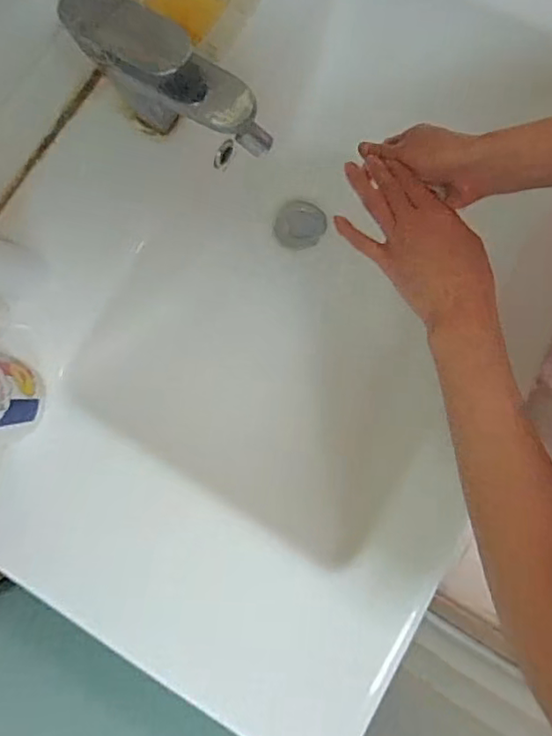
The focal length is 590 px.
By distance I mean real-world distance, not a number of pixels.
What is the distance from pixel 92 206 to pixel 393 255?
0.34 m

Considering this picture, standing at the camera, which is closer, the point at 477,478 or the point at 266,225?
the point at 477,478

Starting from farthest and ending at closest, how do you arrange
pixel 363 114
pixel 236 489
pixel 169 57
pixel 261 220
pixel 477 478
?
pixel 261 220 → pixel 363 114 → pixel 236 489 → pixel 169 57 → pixel 477 478

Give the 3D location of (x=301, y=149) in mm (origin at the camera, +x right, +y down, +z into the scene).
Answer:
(31, -269, 662)

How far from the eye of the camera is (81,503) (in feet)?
1.80

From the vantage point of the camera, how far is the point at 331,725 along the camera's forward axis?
536mm

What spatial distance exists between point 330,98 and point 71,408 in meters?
0.41

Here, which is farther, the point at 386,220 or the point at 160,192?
the point at 160,192

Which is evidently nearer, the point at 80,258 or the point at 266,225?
the point at 80,258

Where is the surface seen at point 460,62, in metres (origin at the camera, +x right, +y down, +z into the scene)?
(0.209, -0.352, 0.585)

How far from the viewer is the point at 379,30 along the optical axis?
1.852 ft

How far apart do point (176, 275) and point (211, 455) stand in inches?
8.34

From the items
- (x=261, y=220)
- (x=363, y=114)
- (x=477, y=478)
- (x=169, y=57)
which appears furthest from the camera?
(x=261, y=220)

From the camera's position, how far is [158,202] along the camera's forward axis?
646 millimetres

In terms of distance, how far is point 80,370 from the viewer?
0.58 meters

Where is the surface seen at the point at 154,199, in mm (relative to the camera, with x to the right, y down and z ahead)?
(-131, -196, 643)

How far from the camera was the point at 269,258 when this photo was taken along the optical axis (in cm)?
71.1

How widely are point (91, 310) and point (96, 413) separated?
11.1 cm

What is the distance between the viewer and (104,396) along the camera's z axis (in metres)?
0.58

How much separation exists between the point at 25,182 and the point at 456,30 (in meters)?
0.47

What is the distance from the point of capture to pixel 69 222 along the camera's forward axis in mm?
604

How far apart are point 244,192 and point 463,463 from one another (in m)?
0.44

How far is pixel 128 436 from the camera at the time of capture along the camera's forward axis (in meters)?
0.56
